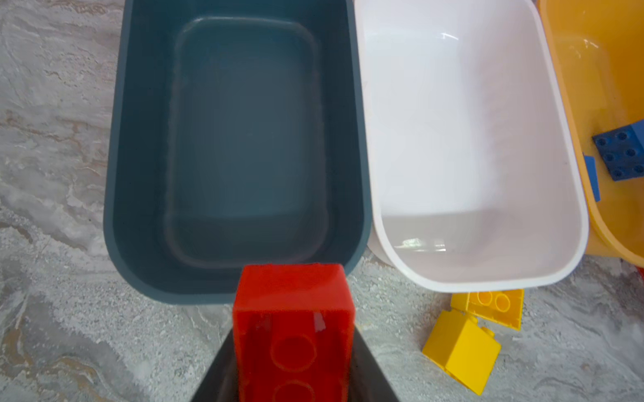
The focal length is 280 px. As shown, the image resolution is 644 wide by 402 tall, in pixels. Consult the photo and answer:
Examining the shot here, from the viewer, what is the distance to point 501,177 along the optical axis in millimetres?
277

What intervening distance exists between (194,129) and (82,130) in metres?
0.093

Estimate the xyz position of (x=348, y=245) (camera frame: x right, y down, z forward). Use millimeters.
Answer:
(17, 28, 195)

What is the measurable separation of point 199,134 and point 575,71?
15.89 inches

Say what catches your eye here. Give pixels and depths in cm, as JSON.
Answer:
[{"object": "red brick", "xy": [290, 323], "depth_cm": 7.5}, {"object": "dark teal tub", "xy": [147, 109], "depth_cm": 19.3}]

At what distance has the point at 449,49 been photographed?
0.967ft

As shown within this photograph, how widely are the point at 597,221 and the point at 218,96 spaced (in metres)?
0.309

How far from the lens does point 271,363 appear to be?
7.7 cm

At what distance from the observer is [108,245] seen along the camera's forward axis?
0.151 metres

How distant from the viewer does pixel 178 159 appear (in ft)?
0.731

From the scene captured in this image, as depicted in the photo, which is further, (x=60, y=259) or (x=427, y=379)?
(x=427, y=379)

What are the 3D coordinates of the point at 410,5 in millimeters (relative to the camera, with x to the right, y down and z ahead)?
(82, -173, 259)

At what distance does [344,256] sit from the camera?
188 millimetres

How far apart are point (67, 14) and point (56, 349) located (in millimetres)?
266

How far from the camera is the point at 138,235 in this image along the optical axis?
176 mm

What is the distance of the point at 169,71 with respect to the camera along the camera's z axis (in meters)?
0.225

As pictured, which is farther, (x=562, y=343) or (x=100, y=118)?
(x=562, y=343)

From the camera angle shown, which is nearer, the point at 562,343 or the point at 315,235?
the point at 315,235
